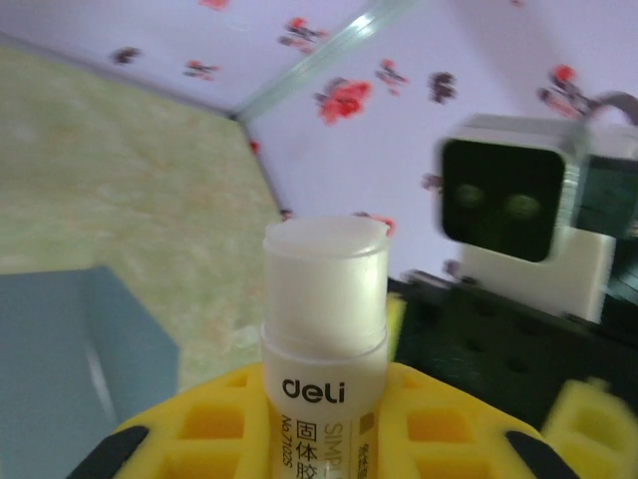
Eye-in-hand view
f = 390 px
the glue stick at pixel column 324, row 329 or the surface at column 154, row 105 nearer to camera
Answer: glue stick at pixel column 324, row 329
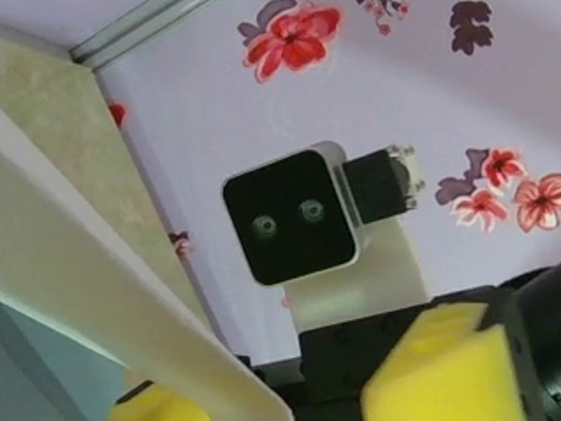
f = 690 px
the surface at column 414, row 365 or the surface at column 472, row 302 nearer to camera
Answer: surface at column 414, row 365
